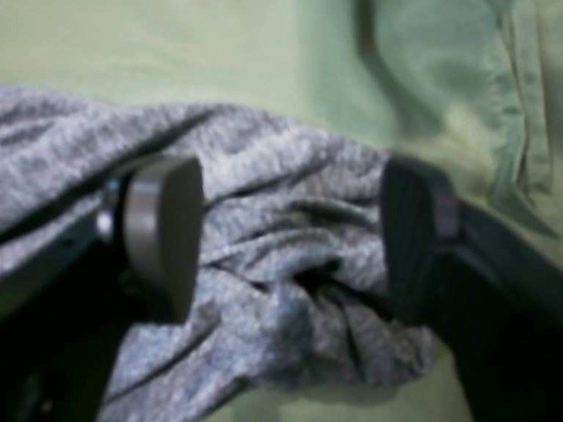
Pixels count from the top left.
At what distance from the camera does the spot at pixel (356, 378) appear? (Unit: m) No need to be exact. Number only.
0.17

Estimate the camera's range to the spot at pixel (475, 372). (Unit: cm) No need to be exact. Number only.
7

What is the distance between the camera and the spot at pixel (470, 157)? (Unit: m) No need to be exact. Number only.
0.21

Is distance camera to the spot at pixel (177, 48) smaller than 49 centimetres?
Yes.

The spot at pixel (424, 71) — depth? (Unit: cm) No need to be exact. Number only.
23

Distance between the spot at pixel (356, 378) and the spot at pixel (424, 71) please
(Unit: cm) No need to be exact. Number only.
17

